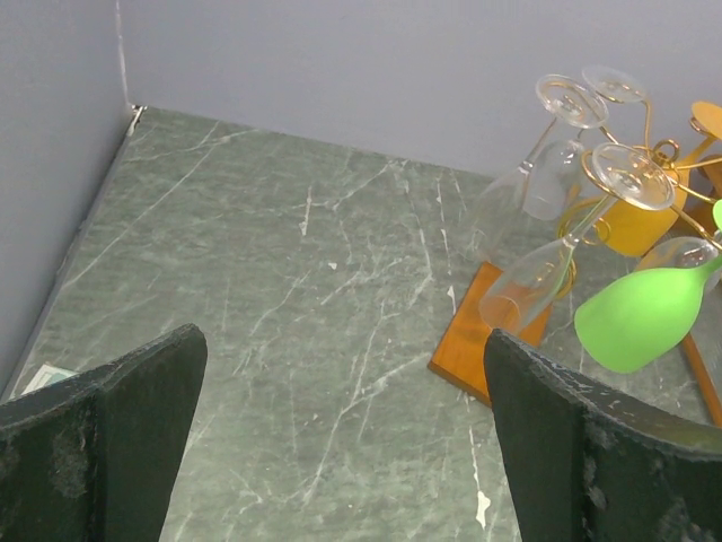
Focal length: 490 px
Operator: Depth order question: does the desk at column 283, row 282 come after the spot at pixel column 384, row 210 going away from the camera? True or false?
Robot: False.
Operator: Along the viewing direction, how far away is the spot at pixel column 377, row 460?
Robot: ~54.0 centimetres.
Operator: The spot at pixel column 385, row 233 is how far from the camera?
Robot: ~75.4 centimetres.
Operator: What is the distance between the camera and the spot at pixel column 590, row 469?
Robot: ~7.8 centimetres.
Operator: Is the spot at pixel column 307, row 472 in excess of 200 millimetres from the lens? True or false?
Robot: True.
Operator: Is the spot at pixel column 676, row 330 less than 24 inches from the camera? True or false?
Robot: True.
